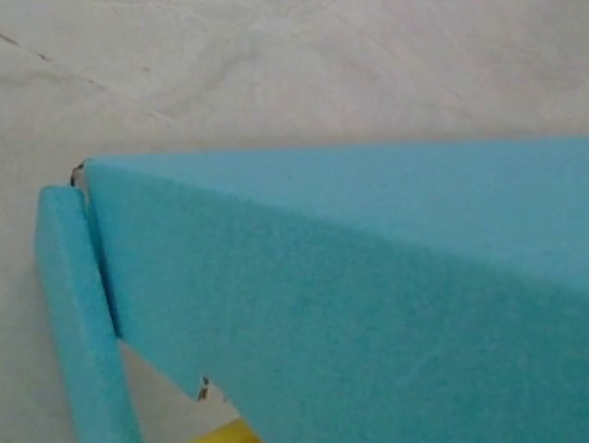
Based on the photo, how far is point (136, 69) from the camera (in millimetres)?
167

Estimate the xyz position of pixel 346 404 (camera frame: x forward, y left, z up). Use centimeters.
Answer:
(6.3, -0.5, -1.7)

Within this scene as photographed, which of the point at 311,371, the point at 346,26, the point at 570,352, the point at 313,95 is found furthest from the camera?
the point at 346,26

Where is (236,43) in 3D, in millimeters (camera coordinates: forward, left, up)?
(189, 16, 50)

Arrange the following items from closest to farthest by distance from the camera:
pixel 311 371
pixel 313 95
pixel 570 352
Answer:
pixel 570 352, pixel 311 371, pixel 313 95

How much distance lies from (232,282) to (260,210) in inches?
0.43

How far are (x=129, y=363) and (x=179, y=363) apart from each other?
0.138ft

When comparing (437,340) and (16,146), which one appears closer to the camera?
(437,340)

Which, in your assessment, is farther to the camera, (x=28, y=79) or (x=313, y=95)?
(x=313, y=95)

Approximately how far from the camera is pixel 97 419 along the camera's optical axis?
0.341ft

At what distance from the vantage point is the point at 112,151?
152mm

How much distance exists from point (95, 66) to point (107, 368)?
0.085 metres

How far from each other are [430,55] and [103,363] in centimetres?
16.8

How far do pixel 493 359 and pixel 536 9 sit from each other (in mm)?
278

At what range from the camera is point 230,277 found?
0.253 feet

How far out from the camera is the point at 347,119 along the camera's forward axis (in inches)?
7.65

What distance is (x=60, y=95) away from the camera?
0.153 metres

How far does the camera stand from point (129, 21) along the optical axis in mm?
174

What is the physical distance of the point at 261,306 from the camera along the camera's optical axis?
0.073 meters

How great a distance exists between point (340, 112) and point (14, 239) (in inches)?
3.89

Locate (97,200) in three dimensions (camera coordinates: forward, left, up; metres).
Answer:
(0.108, 0.031, 0.003)

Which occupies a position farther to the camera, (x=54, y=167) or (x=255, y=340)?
(x=54, y=167)

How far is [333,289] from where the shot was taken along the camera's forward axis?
0.062 meters
